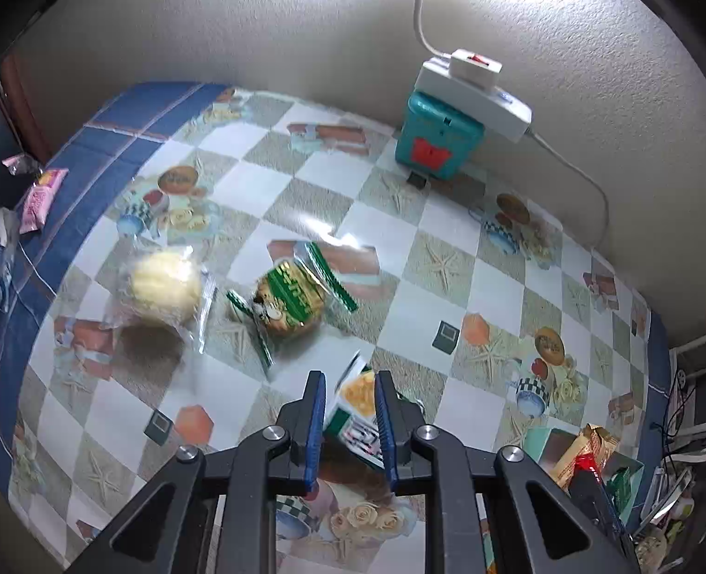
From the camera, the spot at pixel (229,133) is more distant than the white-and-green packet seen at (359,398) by 11 centimeters.
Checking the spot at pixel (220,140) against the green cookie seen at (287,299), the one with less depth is the green cookie seen at (287,299).
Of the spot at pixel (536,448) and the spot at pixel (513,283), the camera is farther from the spot at pixel (513,283).
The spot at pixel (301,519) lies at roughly 15 centimeters from the camera.
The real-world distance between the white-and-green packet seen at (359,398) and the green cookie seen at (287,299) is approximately 8 centimeters.
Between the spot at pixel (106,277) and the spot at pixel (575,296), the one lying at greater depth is the spot at pixel (575,296).
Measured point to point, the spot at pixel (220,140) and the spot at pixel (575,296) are 47 centimeters apart.
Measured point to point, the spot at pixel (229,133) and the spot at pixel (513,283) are 36 centimeters apart.
